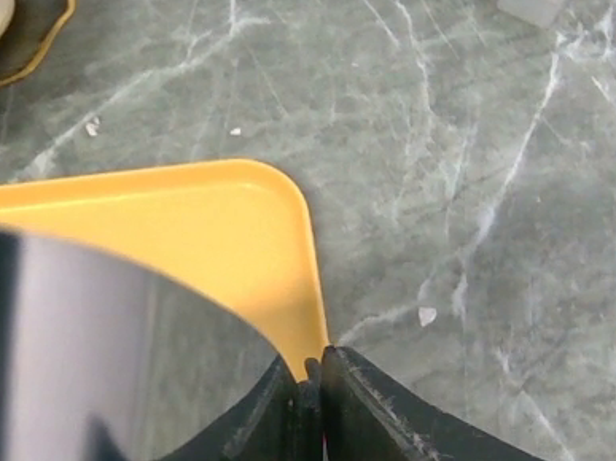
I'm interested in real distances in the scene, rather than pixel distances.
The spot at pixel [268, 102] lies at a distance from the spot at pixel [548, 65] of about 14.7 cm.
The distance between the lens and the spot at pixel [567, 104] is 37.4 cm.
Judging by eye, the spot at pixel [54, 110] is 36.5 cm from the camera.
The spot at pixel [454, 326] and the spot at pixel [392, 258] sit about 4.2 cm from each other.
Measured from the camera, the farther of the spot at pixel [319, 320] and the spot at pixel [548, 65] is the spot at pixel [548, 65].
From the lens, the spot at pixel [454, 326] is about 31.2 cm away.
The spot at pixel [54, 110] lies at a distance from the spot at pixel [319, 320] of about 18.7 cm.
